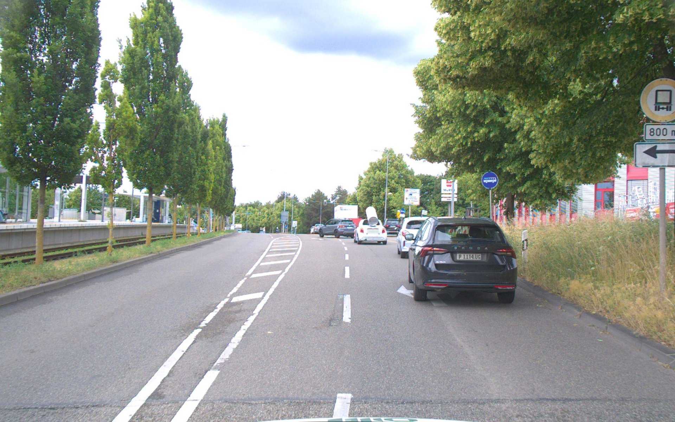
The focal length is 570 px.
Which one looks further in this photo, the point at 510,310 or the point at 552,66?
the point at 552,66

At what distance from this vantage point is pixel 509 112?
2101 cm

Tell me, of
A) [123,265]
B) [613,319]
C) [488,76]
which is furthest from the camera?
[123,265]

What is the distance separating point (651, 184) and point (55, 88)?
36364 millimetres

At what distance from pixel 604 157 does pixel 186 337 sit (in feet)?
27.5

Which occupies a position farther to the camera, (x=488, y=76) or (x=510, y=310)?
(x=488, y=76)

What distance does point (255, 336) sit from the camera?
23.4ft

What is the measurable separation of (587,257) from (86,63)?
12.6m

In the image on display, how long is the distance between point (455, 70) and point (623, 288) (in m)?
4.72

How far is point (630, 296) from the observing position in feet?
25.3

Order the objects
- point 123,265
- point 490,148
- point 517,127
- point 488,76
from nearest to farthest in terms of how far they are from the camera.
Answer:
1. point 488,76
2. point 123,265
3. point 517,127
4. point 490,148

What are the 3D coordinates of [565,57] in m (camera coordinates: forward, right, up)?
(9.52, 3.73, 2.40)

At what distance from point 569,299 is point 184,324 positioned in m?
6.23

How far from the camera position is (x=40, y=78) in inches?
523

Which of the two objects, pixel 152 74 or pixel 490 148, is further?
pixel 152 74

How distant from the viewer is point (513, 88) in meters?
11.5

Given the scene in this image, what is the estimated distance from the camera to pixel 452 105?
21.3 metres

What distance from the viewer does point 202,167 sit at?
35.5 metres

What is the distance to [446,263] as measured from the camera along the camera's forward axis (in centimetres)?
901

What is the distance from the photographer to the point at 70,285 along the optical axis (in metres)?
11.9

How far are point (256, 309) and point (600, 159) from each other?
701cm

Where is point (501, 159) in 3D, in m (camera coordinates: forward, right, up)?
(22.41, 6.27, 1.82)

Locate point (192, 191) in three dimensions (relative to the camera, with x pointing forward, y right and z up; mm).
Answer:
(30342, -8032, 814)
